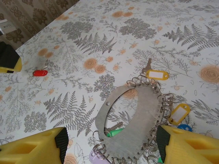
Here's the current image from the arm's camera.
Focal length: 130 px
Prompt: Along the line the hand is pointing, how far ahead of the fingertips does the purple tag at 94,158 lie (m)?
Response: 0.091 m.

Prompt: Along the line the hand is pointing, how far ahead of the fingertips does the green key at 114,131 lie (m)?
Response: 0.124 m.

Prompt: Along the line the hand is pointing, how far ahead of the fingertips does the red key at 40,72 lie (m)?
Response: 0.315 m.

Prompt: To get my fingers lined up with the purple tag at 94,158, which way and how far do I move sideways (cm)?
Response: 3.0 cm to the left.

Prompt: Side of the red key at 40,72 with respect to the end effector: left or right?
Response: Left.

